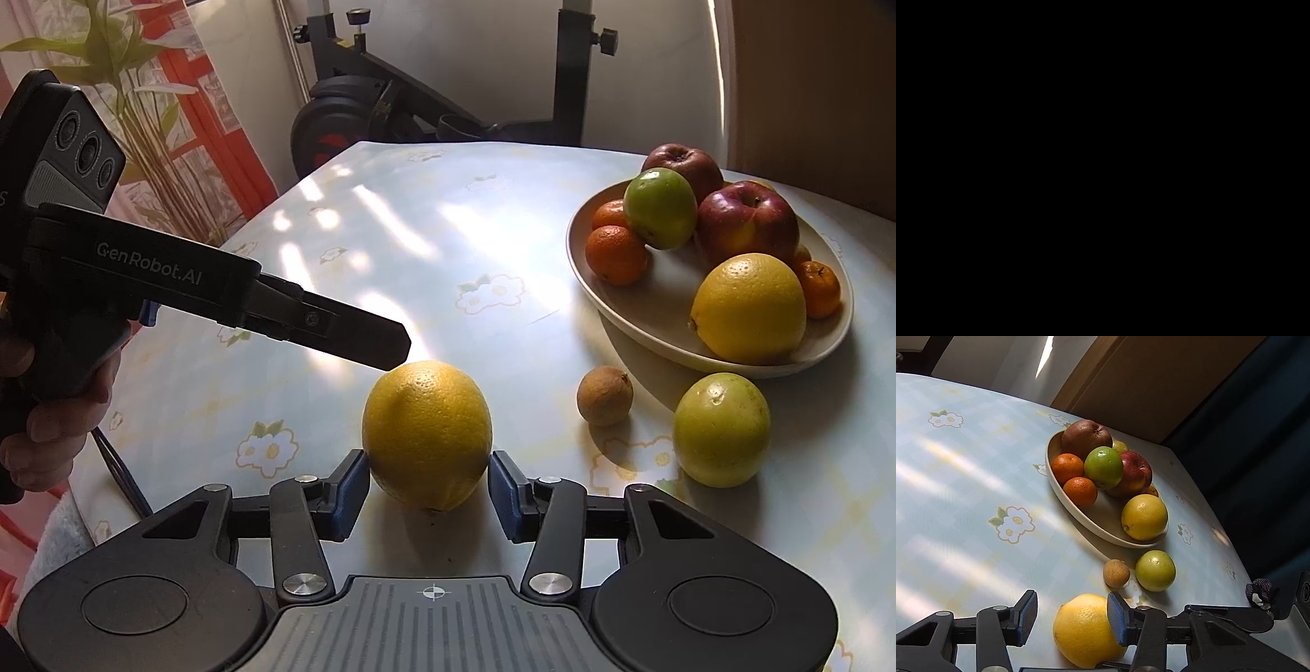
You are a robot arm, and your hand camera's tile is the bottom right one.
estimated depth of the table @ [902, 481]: 0.18 m
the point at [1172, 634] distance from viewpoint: 0.09 m
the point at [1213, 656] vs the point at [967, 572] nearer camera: the point at [1213, 656]
